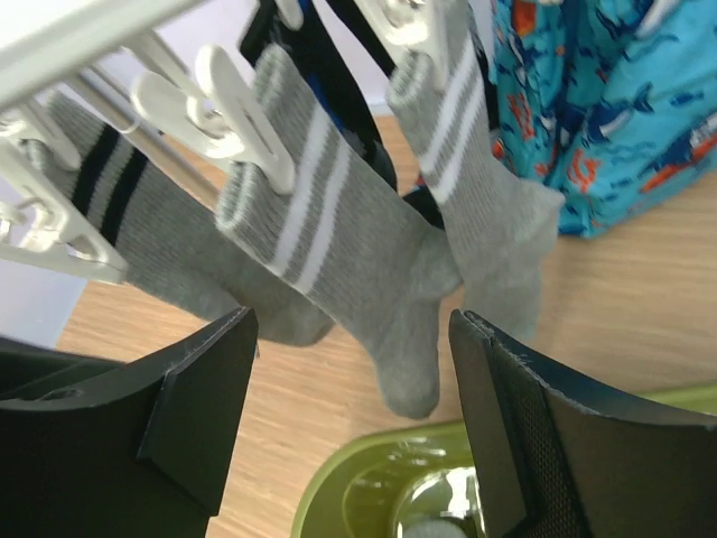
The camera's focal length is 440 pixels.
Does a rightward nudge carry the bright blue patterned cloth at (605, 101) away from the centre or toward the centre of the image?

away from the centre

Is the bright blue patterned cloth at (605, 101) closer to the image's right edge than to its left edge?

yes

